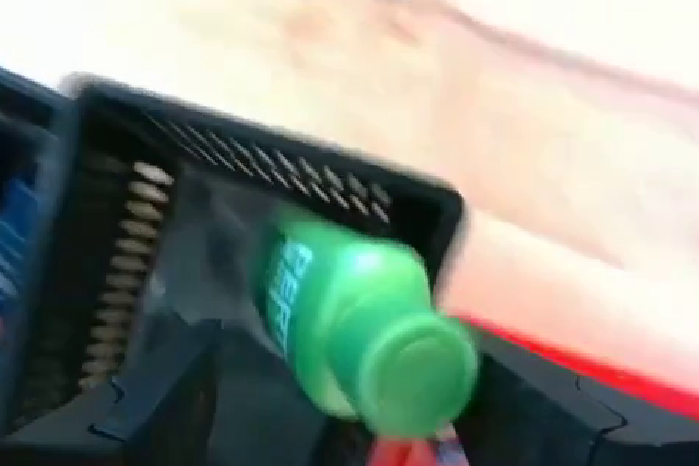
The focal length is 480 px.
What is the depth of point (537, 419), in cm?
7.0
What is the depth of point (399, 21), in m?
0.164
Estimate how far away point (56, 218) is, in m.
0.141
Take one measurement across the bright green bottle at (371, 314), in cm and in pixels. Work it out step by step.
Actual size ≈ 3.7 cm
Opposite edges: (338, 417), (395, 242)
Size in pixels = √((395 - 338)² + (417 - 242)²) = 184 px
